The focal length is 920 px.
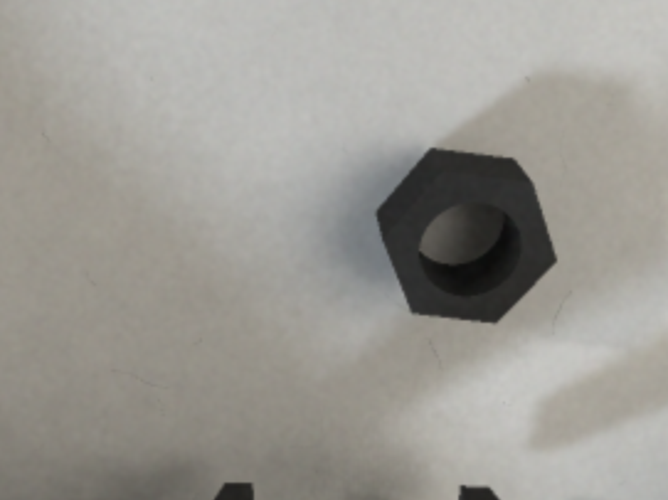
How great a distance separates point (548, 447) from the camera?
140 mm

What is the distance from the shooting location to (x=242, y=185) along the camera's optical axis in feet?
0.40

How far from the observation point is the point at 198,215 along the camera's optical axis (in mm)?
123

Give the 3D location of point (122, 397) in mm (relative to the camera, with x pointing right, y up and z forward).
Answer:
(-31, -22, 133)

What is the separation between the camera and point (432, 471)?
0.14 metres

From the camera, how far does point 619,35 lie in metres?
0.12

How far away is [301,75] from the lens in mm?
116

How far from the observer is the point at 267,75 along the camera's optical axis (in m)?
0.12

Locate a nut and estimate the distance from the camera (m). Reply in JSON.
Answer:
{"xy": [476, 277], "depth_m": 0.122}

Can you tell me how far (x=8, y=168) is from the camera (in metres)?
0.12

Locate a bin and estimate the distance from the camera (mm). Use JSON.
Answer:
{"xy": [171, 277], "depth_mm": 126}

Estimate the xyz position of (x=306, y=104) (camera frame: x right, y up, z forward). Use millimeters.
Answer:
(-4, 18, 118)
